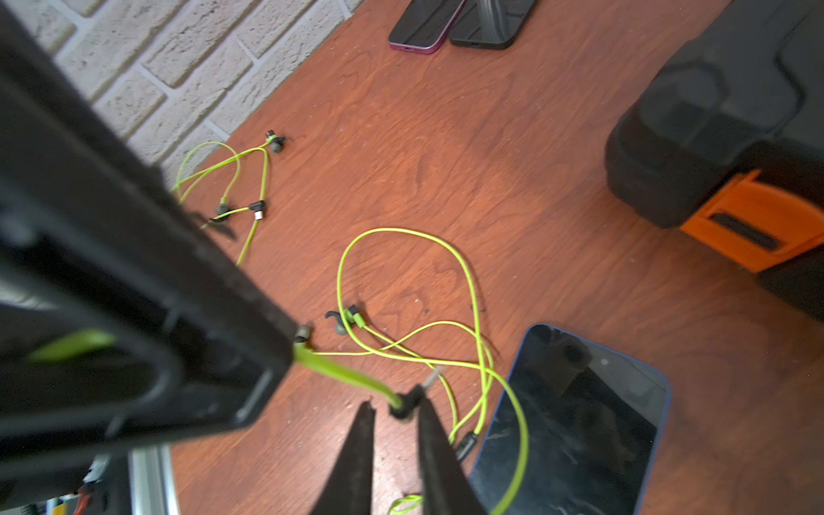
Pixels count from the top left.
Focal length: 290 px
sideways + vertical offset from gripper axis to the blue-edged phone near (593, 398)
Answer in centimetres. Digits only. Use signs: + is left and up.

-10.3, -4.5

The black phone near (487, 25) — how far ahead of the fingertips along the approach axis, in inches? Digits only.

10.7

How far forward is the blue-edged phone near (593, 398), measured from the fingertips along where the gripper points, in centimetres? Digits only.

4.4

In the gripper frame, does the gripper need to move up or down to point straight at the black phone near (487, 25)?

up

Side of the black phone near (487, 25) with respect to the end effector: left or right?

right

